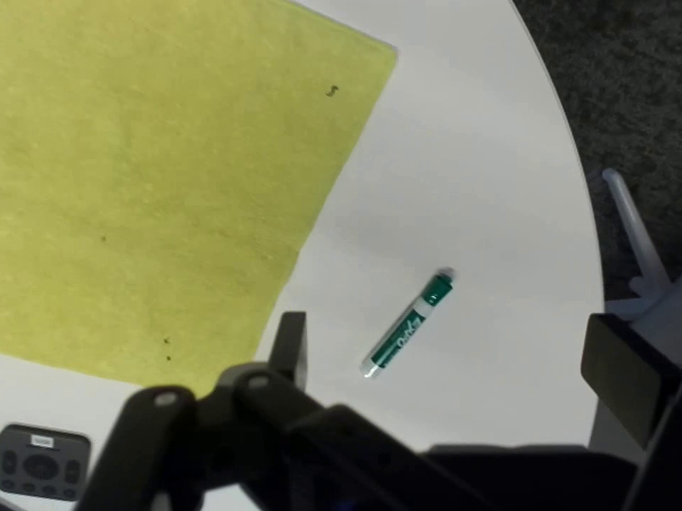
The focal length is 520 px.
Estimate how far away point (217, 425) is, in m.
0.11
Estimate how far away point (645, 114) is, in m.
1.22
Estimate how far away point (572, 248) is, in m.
0.45
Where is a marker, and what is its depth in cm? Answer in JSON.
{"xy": [408, 323], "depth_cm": 47.5}
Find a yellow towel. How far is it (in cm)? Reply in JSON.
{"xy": [127, 135], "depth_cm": 40.1}
